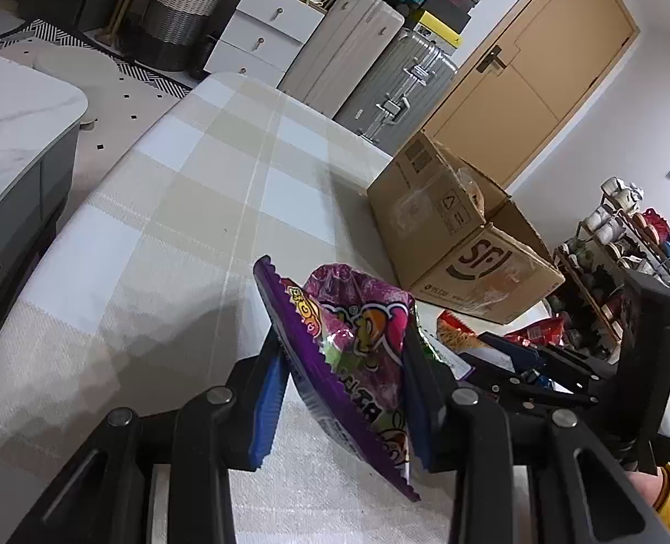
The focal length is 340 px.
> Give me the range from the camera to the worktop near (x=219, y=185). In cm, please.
It's 29.6cm away.
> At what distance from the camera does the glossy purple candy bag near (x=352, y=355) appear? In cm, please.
11.9cm, roughly.
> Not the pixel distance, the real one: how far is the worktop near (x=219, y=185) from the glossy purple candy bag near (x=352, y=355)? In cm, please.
Close to 23.8cm.
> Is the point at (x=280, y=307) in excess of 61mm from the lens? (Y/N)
Y
